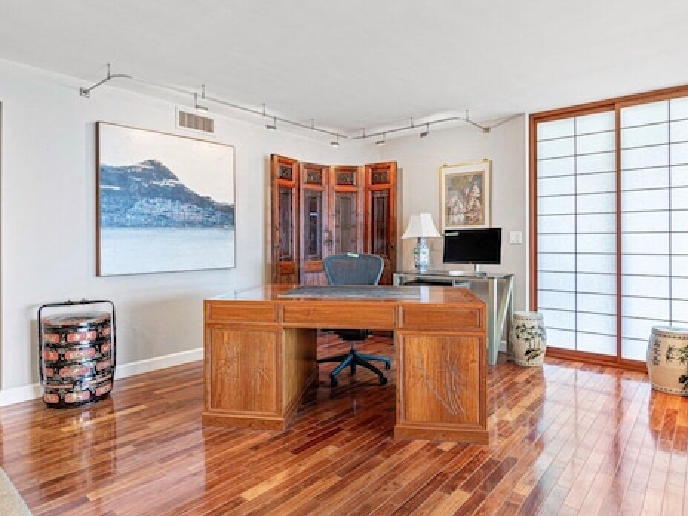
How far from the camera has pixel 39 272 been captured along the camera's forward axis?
3369 millimetres

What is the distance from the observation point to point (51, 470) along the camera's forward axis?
2266 mm

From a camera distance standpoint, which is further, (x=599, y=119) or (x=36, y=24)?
(x=599, y=119)

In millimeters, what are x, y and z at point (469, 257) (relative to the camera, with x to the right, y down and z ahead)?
(1341, -9, 4545)

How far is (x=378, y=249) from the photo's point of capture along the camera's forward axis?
538 centimetres

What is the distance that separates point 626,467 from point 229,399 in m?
2.27

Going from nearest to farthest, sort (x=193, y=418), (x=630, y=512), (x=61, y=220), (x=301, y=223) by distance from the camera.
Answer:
(x=630, y=512) → (x=193, y=418) → (x=61, y=220) → (x=301, y=223)

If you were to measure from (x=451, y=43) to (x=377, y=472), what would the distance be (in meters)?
2.69

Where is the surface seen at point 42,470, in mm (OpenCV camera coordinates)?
(-1548, 1094, 2267)

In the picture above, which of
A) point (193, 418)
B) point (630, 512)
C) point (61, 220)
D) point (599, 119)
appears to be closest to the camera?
point (630, 512)

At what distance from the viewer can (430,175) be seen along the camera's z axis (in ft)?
17.1

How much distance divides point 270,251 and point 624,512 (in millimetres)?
3849

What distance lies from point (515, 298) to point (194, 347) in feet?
11.0

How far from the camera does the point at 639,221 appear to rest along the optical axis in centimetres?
394

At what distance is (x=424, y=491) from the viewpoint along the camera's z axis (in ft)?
6.61

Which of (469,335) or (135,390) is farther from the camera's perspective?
(135,390)

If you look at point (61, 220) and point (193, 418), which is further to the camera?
point (61, 220)

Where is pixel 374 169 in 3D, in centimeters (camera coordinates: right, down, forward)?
(39, -110, 536)

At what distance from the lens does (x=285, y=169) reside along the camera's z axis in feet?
16.0

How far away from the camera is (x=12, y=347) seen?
129 inches

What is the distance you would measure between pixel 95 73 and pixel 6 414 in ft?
8.40

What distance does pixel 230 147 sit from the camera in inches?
176

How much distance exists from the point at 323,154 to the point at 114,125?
8.18ft
